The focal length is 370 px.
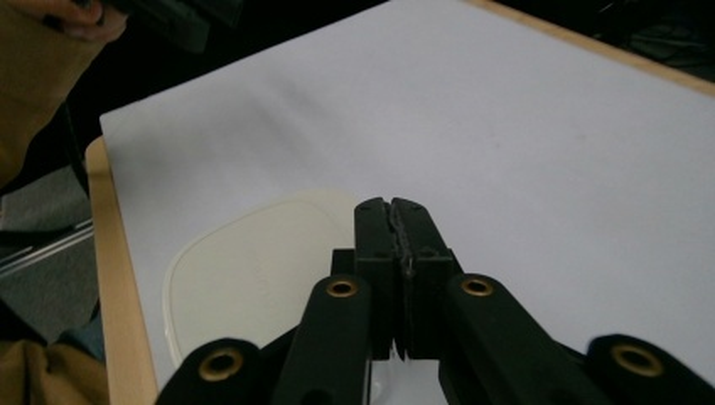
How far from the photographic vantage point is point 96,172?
380mm

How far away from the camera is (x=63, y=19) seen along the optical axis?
24.0 cm

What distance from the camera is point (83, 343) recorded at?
1.044 ft

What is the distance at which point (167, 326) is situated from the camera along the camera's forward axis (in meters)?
0.251

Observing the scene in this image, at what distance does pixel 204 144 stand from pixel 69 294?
101.6 centimetres

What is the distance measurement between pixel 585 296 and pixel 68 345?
0.419m

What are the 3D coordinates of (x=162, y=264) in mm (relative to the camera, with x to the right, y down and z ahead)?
(-155, 49, 291)

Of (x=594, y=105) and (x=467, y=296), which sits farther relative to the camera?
(x=594, y=105)

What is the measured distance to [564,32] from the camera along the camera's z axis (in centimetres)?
43.5

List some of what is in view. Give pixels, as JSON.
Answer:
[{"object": "lid", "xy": [253, 270]}]

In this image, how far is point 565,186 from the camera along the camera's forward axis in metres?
0.290

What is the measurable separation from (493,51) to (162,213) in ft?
1.297

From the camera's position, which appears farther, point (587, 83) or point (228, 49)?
point (228, 49)

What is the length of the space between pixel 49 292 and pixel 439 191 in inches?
49.99

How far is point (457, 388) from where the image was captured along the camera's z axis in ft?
0.217

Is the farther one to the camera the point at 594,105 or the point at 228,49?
the point at 228,49

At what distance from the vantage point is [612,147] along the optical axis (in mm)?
310

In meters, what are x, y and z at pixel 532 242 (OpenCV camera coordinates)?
(0.126, 0.029, 0.262)
